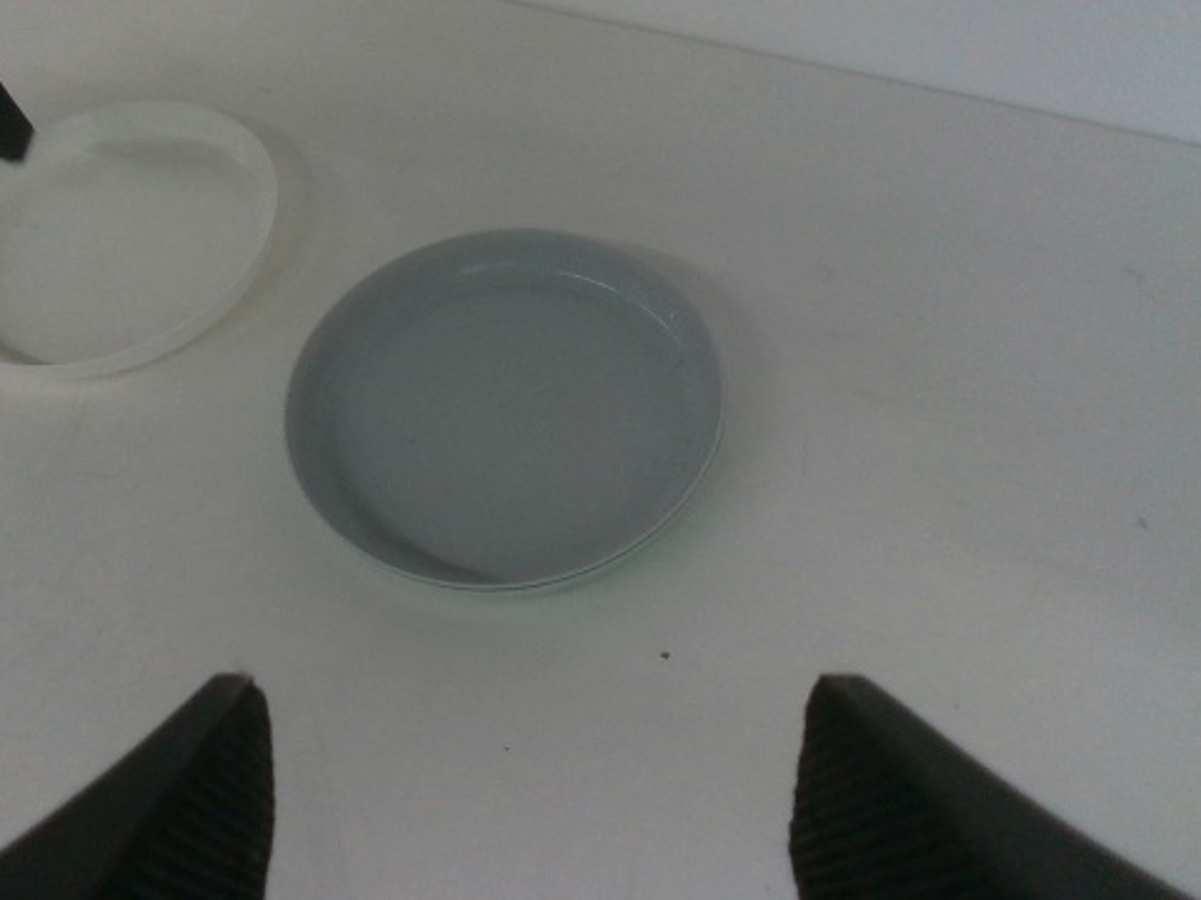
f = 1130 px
Which half of the photo should I crop off to keep the part of the white bowl @ (106, 238), left or right?
[A] left
[B] right

B

Would the white bowl @ (106, 238) sit on the right once the photo is rotated through 180 degrees?
[A] yes
[B] no

A

